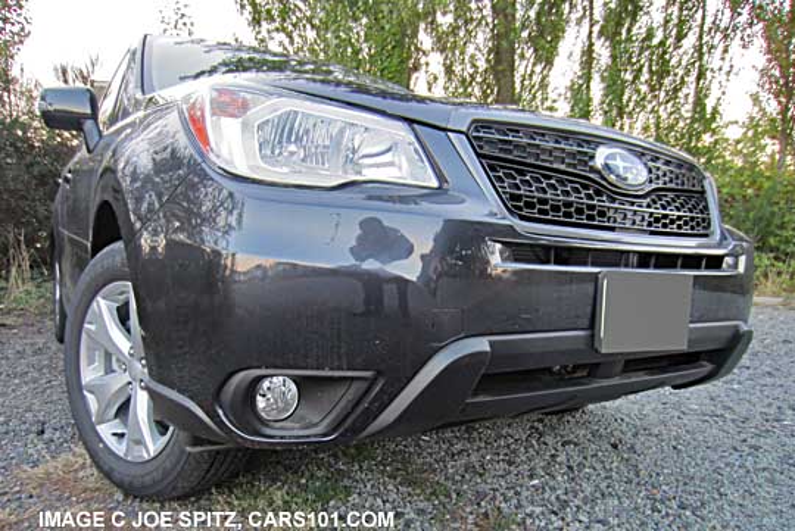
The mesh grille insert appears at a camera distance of 1.65 metres.
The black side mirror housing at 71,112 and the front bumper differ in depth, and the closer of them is the front bumper.
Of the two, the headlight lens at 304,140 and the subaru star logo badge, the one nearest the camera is the headlight lens.
